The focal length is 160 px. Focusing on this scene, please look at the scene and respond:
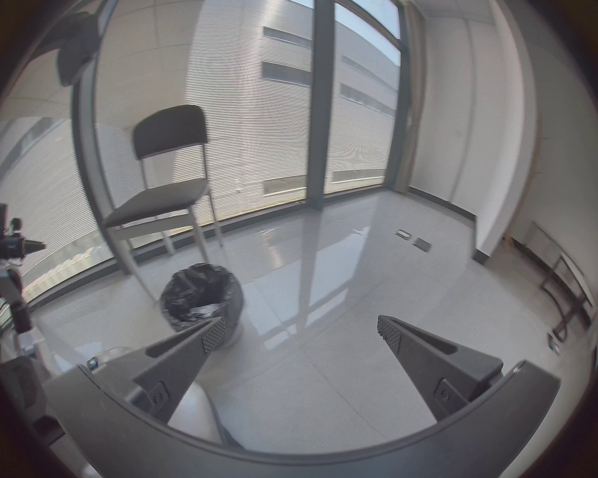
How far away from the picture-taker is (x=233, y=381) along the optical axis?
0.403 m

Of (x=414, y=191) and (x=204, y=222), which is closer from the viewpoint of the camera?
(x=204, y=222)

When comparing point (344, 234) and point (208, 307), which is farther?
point (344, 234)

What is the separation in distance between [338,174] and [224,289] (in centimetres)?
155.9

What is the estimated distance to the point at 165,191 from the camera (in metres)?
0.512

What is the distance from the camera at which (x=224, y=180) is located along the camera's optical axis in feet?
3.275

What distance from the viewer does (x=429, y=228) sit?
1.229 m

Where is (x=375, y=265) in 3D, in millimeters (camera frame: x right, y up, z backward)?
(436, -144, -854)

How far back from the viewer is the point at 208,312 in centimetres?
42.4

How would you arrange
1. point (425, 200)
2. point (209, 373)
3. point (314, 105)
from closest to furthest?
point (209, 373)
point (314, 105)
point (425, 200)

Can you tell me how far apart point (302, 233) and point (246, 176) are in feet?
1.881

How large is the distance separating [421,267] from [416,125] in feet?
6.351

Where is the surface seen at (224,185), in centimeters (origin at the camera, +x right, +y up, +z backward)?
(-51.0, 38.0, -101.8)

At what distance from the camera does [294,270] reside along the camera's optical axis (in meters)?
0.828

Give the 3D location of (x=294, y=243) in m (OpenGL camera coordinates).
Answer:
(-0.027, -0.019, -1.017)

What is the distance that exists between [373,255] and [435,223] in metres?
1.029

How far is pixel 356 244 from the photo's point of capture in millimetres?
1020

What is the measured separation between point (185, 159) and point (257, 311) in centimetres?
87.9

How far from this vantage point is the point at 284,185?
4.228 feet

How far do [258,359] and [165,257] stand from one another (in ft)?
2.740

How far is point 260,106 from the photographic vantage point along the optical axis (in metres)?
0.860

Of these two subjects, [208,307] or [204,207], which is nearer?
[208,307]

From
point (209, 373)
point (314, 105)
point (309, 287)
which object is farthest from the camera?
point (314, 105)
